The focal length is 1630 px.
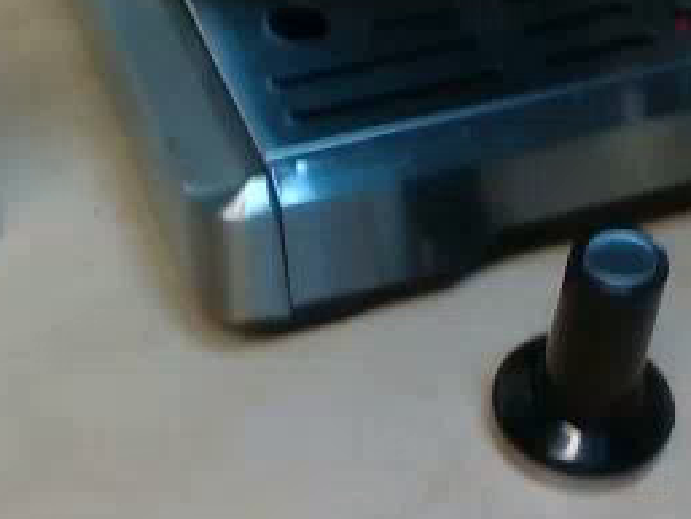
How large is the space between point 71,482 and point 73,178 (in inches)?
4.70

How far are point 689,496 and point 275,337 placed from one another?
0.409ft

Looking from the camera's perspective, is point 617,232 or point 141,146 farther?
point 141,146

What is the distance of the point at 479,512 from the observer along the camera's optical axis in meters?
0.442

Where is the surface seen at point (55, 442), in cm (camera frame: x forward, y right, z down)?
(45.1, -8.1, 5.1)

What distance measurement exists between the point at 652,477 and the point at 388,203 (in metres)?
0.104

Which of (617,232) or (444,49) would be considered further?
(444,49)

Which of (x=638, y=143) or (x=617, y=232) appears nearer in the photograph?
(x=617, y=232)

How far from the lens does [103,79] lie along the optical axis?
530 mm

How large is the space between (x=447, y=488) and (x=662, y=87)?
0.134 metres

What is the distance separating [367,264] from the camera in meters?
0.468

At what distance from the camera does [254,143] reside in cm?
45.6

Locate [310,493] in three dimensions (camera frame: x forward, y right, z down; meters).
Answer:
(0.444, -0.009, 0.064)

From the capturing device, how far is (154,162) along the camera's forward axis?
0.479 meters

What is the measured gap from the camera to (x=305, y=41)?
488 mm

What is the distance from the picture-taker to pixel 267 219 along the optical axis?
44.5cm

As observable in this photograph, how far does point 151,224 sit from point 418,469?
121 millimetres

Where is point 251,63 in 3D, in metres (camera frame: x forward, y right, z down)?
(0.479, -0.028, -0.057)

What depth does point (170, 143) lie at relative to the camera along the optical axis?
46.1cm

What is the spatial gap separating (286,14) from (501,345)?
119mm

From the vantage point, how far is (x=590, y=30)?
1.627 ft
